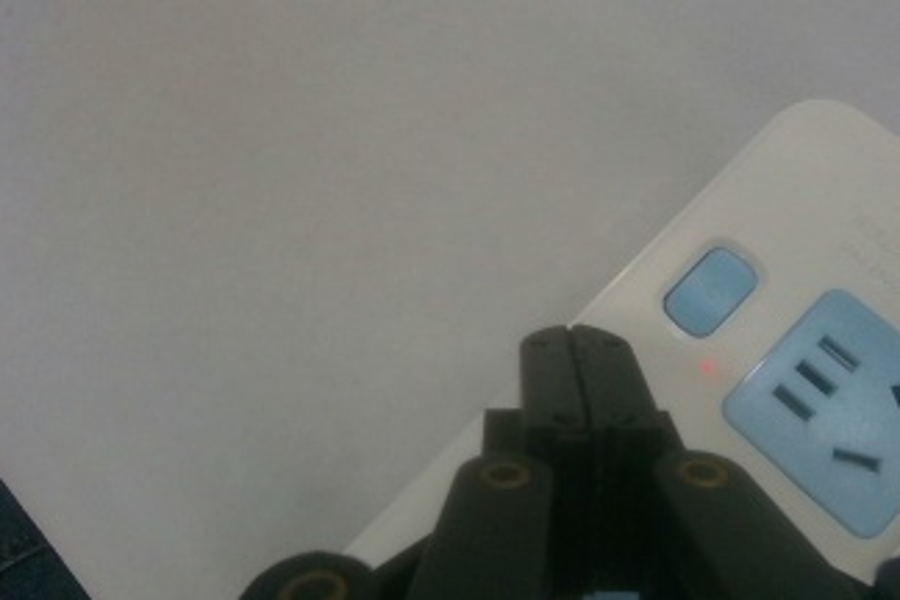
Reading the photo right to left like a line of Arabic text, do you come to the blue button at (x=712, y=290) after or before the photo's centre?
Answer: before
Which way would a fan aimed from the small red light at (x=709, y=368) at the blue socket at (x=854, y=412) push the air, left or right as seen by the camera?
Answer: right
If someone viewed this photo upside down, would the blue socket at (x=854, y=412) look lower than the strip at (x=898, y=220) to them?
Answer: no
From the camera's viewpoint, on which side of the small red light at (x=709, y=368) is the strip at (x=898, y=220) not located: left or right?
Answer: left
If the blue button at (x=712, y=290) tows the strip at (x=898, y=220) behind it, which way is the pair heading in the image, left or right?
Answer: left
